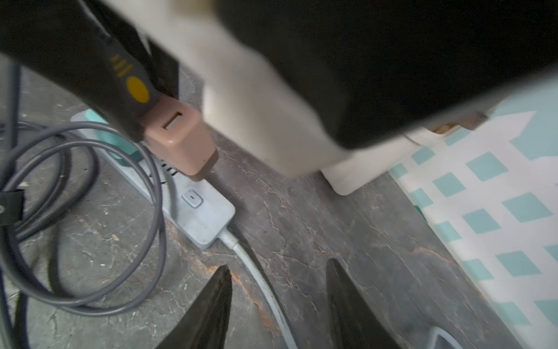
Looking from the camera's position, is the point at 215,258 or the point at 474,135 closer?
the point at 215,258

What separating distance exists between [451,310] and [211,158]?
0.331 m

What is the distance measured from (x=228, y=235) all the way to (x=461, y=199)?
0.349 metres

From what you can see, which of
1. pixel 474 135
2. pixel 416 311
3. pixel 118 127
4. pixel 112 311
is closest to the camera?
pixel 118 127

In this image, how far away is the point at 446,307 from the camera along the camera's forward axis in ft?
0.792

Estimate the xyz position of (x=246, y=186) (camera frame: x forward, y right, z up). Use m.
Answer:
(0.236, -0.035, -0.019)

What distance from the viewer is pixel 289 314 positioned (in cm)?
18.4

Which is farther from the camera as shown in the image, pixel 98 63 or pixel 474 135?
pixel 474 135

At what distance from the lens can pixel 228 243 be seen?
0.184 metres

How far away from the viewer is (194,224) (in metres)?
0.173

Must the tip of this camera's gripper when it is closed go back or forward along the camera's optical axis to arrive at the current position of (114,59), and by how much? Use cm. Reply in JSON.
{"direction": "back", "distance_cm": 1.8}

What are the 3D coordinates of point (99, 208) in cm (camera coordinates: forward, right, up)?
(17.9, -16.1, -3.4)

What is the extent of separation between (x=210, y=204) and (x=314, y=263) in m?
0.128

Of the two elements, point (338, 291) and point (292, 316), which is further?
point (292, 316)

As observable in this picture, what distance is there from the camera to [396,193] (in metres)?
0.314

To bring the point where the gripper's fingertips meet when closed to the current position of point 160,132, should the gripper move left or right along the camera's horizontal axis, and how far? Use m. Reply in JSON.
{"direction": "left", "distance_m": 0.060}

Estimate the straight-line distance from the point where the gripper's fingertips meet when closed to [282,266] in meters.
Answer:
0.117

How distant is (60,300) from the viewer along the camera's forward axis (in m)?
0.143

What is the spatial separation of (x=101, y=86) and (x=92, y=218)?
0.156m

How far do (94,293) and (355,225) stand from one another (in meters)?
0.268

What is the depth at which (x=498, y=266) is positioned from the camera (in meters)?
0.282

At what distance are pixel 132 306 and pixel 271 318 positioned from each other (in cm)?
11.5

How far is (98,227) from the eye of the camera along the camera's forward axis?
0.564 feet

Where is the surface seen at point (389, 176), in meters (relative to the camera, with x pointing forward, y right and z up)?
(0.329, 0.194, -0.011)

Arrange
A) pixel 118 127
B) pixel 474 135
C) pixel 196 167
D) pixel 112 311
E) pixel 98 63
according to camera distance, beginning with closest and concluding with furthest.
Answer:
pixel 98 63
pixel 118 127
pixel 196 167
pixel 112 311
pixel 474 135

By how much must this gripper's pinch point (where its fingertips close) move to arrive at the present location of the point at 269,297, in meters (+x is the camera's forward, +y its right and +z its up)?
(0.086, -0.005, -0.060)

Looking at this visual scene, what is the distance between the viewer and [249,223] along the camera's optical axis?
215 millimetres
